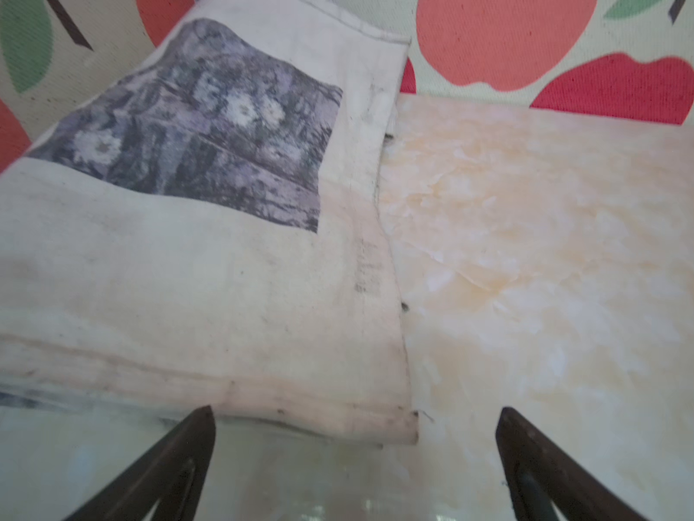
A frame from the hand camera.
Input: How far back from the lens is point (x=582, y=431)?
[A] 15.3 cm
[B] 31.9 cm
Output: [A]
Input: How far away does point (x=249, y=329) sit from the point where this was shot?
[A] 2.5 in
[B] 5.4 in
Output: [B]
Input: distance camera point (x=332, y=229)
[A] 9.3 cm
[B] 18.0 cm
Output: [B]
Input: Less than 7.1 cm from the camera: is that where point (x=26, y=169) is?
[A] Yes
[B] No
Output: [B]
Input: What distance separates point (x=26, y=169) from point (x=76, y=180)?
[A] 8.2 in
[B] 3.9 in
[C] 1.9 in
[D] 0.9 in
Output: [D]
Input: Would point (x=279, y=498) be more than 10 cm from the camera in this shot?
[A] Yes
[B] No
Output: [A]
